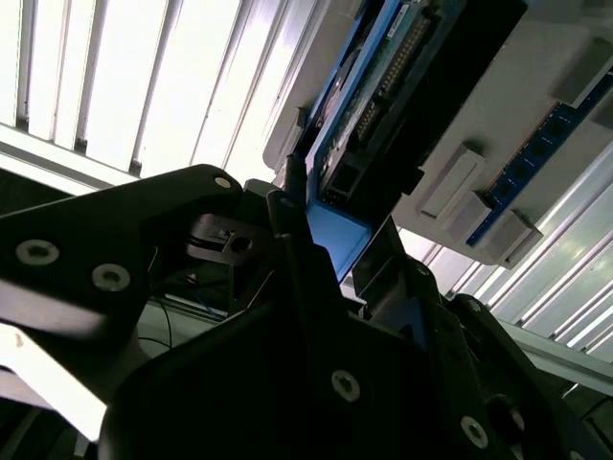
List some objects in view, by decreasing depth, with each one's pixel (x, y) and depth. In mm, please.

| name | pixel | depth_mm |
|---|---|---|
| blue circuit board | [563, 119] | 226 |
| blue circuit board | [345, 238] | 118 |

